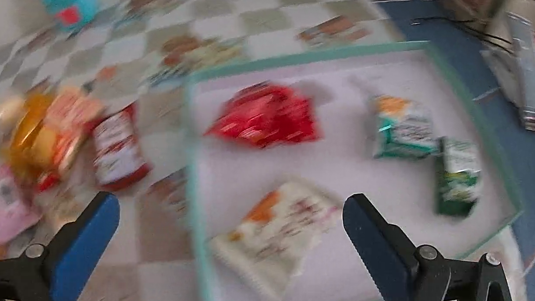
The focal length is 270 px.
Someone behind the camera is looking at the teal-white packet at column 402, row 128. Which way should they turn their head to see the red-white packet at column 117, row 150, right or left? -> left
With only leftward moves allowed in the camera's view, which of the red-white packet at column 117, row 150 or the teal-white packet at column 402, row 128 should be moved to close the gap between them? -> the teal-white packet
